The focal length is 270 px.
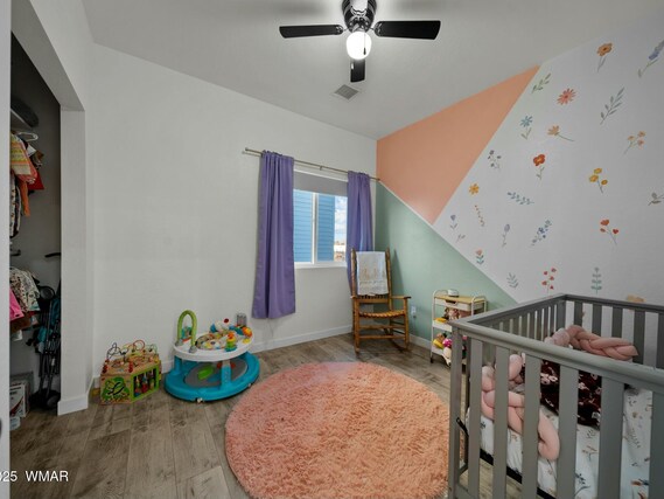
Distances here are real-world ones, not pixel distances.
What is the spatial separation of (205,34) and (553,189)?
278cm

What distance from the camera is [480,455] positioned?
3.43ft

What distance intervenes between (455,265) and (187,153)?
8.88 feet

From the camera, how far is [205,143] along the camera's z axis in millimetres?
2469

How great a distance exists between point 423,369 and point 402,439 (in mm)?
970

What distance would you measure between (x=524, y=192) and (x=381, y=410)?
203cm

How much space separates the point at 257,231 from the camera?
2756mm

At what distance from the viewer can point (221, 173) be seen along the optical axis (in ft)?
8.36

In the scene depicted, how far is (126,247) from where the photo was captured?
7.13 feet

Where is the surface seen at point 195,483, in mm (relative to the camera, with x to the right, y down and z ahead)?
(-635, 1102, 1297)

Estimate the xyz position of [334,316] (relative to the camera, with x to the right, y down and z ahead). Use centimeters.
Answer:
(5, 82, 329)

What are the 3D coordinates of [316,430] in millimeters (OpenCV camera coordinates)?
(-81, 1089, 1606)

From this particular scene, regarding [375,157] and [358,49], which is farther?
[375,157]

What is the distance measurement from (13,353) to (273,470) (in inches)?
76.7

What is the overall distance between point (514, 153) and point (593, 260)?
1021 mm

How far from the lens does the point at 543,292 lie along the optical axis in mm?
1992

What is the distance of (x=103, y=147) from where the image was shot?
2.08m

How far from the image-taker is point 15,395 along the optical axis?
5.64 ft

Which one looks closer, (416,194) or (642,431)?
(642,431)

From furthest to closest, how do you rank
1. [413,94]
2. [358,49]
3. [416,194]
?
[416,194] → [413,94] → [358,49]

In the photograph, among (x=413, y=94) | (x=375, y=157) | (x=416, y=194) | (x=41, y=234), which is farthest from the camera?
(x=375, y=157)

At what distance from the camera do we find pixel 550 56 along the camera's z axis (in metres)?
1.91

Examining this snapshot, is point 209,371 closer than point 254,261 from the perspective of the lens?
Yes
